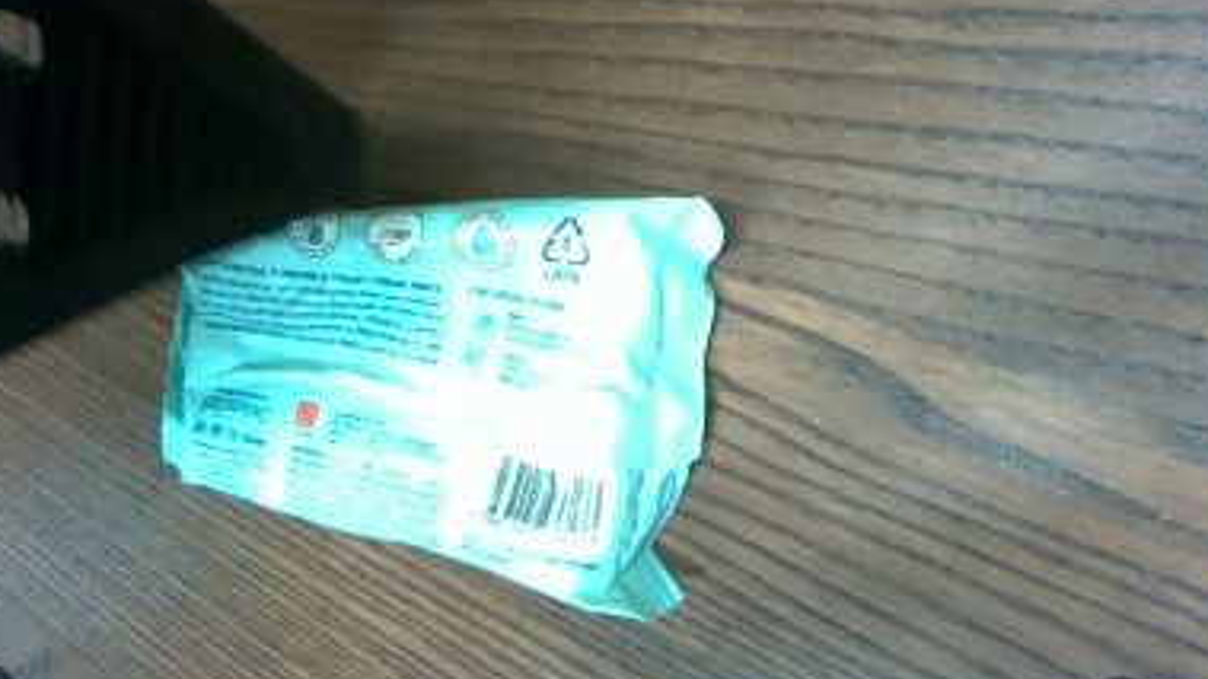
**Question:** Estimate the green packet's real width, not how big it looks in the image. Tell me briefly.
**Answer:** The span of the green packet from edge to edge is 7.2 centimetres.

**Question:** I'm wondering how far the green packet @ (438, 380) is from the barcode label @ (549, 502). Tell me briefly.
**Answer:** The straight-line distance between the barcode label @ (549, 502) and the green packet @ (438, 380) is 3.4 centimetres.

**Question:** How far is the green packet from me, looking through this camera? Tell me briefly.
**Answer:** Measured from the camera, the green packet is 21.3 centimetres away.

